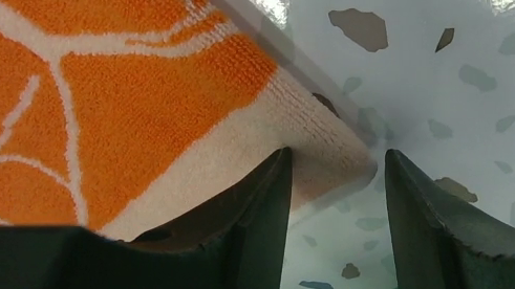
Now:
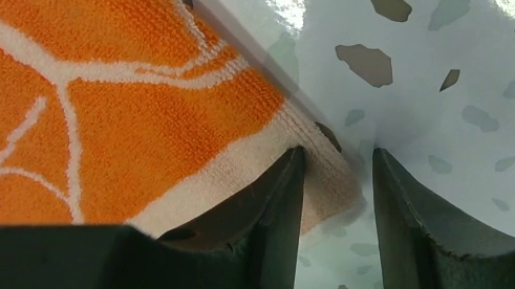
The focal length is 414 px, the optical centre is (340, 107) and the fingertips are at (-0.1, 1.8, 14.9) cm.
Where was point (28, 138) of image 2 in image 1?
[24, 121]
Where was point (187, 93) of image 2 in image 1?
[176, 63]
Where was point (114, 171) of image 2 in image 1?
[113, 150]
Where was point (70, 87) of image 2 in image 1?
[63, 62]
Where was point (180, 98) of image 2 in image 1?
[172, 69]
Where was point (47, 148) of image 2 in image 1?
[44, 130]
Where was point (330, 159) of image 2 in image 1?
[329, 130]
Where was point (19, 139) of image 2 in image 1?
[15, 123]
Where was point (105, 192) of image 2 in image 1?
[106, 173]
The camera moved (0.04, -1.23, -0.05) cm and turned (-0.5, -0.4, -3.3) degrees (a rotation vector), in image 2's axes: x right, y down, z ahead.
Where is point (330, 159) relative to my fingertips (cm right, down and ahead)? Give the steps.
Same point in image 1: (329, 130)
Lens distortion: small
With the camera's turn undone = (329, 130) rotated by (0.5, 0.4, 3.3) degrees = (331, 126)
Shift in y = 126 - 159 = -33 px
Pixels from centre = 126 - 107 = 19 px
Depth = (focal length * move down - pixels from centre * move ahead) / shift = (414 * (-1.23) - 19 * (-0.05)) / (-33) = (-509.22 - (-0.95)) / (-33) = -508.27 / (-33) = 15.4 cm
Right of the camera = (x - centre x) * depth / focal length = (330 - 340) * 15.4 / 414 = -0.4 cm
Down from the camera = (y - centre y) * depth / focal length = (159 - 107) * 15.4 / 414 = 1.9 cm
From the fingertips = (right, down, depth) - fingertips = (-0.4, 1.9, 15.4) - (-0.1, 1.8, 14.9) = (-0.3, 0.1, 0.5) cm
Between the fingers? yes
